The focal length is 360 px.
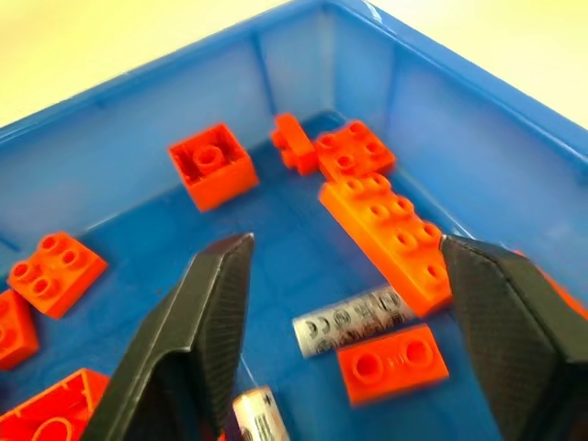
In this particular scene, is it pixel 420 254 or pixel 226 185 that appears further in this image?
pixel 226 185

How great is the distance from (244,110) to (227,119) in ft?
0.035

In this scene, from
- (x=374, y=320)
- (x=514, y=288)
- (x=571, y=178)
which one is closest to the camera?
(x=514, y=288)

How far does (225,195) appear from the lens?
18.3 cm

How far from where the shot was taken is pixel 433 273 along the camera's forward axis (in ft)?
0.445

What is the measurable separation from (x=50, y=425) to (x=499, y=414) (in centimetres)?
13.3

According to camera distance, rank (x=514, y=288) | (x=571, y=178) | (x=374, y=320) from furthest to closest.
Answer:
(x=374, y=320), (x=571, y=178), (x=514, y=288)

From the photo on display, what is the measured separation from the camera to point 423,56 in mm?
131

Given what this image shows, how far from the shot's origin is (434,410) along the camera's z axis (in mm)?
121

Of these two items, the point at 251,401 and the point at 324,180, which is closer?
the point at 251,401

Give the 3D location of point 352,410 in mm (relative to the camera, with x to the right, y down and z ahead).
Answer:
(22, 67, 127)

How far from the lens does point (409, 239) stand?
14.2 centimetres

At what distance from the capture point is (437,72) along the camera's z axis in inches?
5.05

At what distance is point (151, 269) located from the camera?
174 mm

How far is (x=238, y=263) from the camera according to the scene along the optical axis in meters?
0.084

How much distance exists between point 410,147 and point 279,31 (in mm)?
82

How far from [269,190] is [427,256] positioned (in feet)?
0.279

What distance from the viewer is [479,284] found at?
0.079m

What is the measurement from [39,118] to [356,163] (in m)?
0.139

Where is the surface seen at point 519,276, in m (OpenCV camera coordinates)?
(0.045, 0.011, 0.070)

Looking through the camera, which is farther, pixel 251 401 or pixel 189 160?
pixel 189 160

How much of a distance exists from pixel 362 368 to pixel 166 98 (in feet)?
0.472

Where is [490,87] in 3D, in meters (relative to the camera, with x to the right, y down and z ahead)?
(0.065, -0.043, 0.116)
